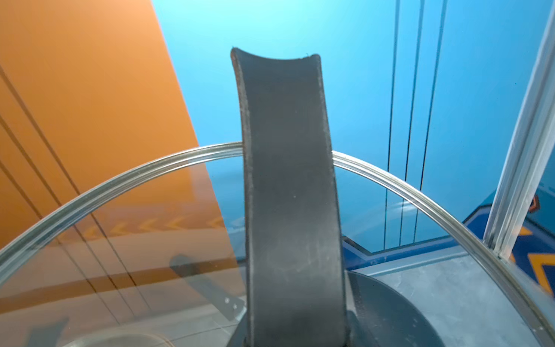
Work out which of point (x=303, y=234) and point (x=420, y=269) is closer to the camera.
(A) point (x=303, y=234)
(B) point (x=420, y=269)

(A) point (x=303, y=234)

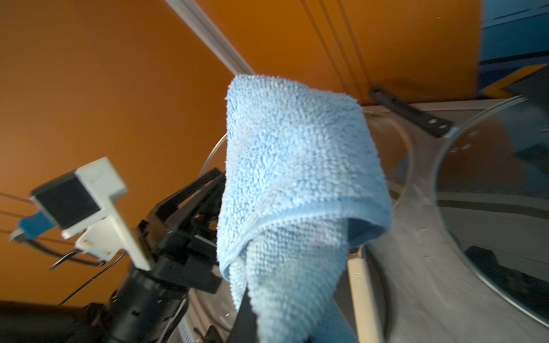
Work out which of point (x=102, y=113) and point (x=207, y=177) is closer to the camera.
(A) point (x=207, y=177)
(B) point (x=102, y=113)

(A) point (x=207, y=177)

